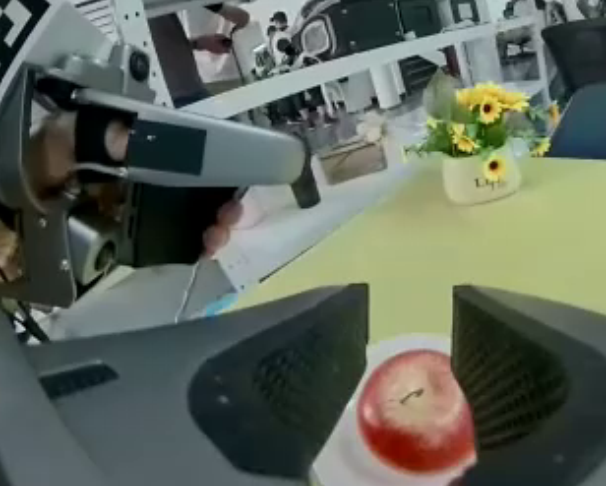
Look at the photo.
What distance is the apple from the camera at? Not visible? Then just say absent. ~158 mm
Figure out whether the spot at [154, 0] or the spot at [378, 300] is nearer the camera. the spot at [378, 300]
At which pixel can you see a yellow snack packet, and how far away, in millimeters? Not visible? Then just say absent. absent
